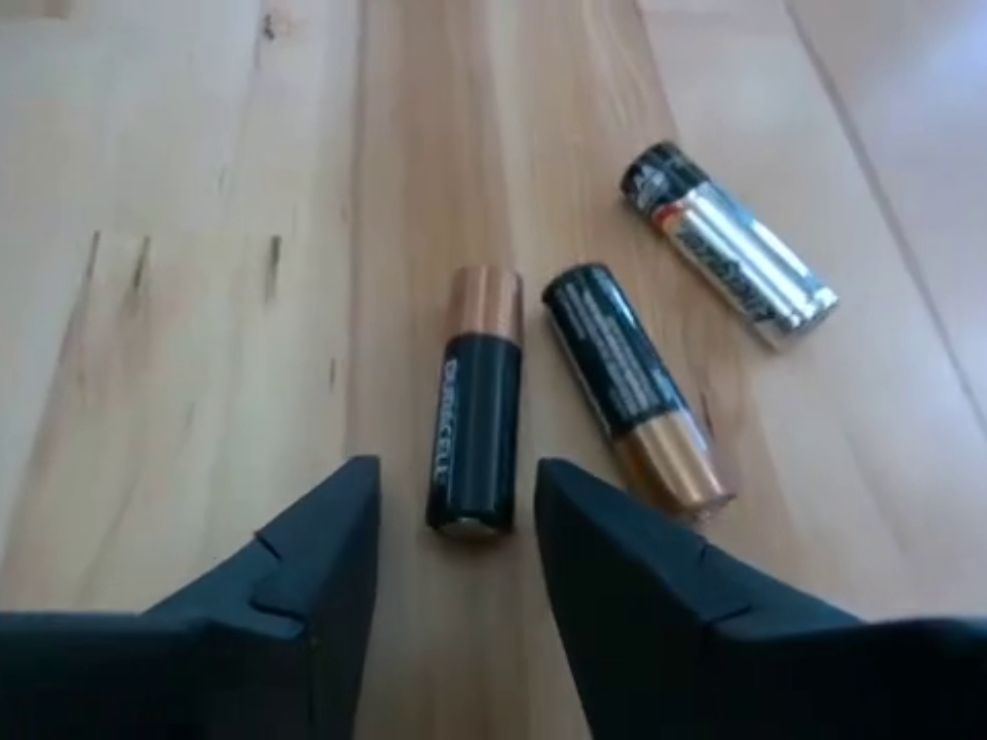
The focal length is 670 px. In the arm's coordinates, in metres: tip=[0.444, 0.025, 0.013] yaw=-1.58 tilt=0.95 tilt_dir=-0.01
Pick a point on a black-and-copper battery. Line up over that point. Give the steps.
Black-and-copper battery: at (473, 403)
Spot straight below the gripper: (464, 492)
Error right in the picture ~ 0.002 m
Error up in the picture ~ 0.011 m
Picture right, in the arm's axes = (cos(yaw), sin(yaw)) = (cos(-1.58), sin(-1.58)) = (-0.009, -1.000)
Picture up, in the arm's axes = (-sin(yaw), cos(yaw)) = (1.000, -0.009)
Move = error right * picture right + error up * picture up = 0.002 * (-0.009, -1.000) + 0.011 * (1.000, -0.009) = (0.011, -0.002) m
New position = tip + move = (0.444, 0.025) + (0.011, -0.002) = (0.455, 0.023) m
Length of the move = sqrt(0.011**2 + (-0.002)**2) = 0.011 m
Lined up already (within 0.02 m)? 0.011 < 0.02, so yes
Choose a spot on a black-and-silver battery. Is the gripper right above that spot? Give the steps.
Black-and-silver battery: at (733, 239)
Spot straight below the gripper: (464, 492)
Error right in the picture ~ 0.055 m
Error up in the picture ~ 0.050 m
Picture right, in the arm's axes = (cos(yaw), sin(yaw)) = (cos(-1.58), sin(-1.58)) = (-0.009, -1.000)
Picture up, in the arm's axes = (-sin(yaw), cos(yaw)) = (1.000, -0.009)
Move = error right * picture right + error up * picture up = 0.055 * (-0.009, -1.000) + 0.050 * (1.000, -0.009) = (0.050, -0.055) m
New position = tip + move = (0.444, 0.025) + (0.050, -0.055) = (0.494, -0.030) m
Length of the move = sqrt(0.050**2 + (-0.055)**2) = 0.074 m
Lined up (within 0.02 m)? 0.074 >= 0.02, so no
